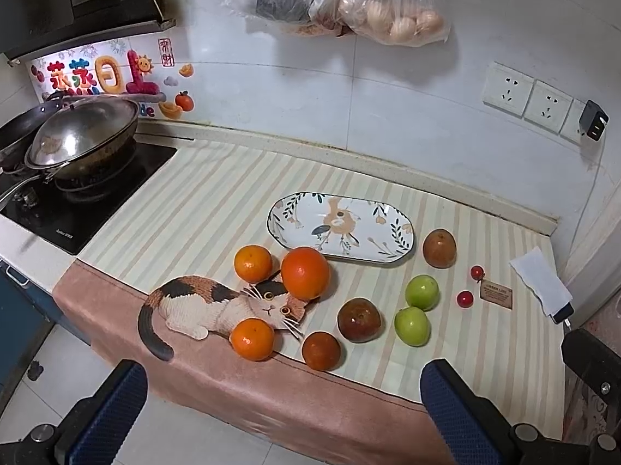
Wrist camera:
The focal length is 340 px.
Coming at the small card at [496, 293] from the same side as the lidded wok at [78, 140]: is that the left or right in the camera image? Left
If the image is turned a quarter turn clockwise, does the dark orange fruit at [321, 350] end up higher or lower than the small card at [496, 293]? Higher
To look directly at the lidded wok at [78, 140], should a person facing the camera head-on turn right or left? Right
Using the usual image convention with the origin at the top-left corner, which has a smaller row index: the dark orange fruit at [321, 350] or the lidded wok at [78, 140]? The lidded wok
